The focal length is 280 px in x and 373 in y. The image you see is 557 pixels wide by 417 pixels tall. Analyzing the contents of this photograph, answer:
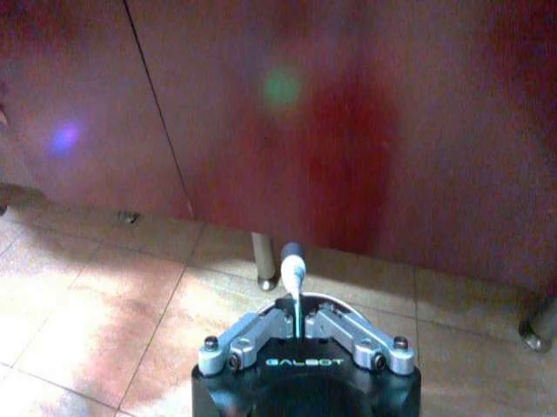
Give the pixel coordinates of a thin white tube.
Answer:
(292, 263)

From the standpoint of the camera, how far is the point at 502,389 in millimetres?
540

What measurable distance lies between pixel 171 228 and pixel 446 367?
780mm

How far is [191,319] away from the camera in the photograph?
2.335 ft

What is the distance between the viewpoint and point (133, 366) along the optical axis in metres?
0.66

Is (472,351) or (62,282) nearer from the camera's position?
(472,351)

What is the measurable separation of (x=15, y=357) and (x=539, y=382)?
3.794ft

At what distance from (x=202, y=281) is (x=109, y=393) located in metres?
0.28

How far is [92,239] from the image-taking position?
892 mm

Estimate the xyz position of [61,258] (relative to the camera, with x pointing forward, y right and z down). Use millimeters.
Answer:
(856, -674, 102)

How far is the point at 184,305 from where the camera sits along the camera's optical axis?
0.73 metres

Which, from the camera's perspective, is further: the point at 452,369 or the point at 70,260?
the point at 70,260

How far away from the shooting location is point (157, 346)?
26.70 inches

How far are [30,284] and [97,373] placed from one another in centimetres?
35.5

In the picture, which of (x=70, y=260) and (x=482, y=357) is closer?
(x=482, y=357)

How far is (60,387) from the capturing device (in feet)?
2.10

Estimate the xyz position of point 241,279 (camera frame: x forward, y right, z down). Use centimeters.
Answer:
(76.2, -10.8, 13.3)

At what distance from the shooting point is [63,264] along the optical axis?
840 mm
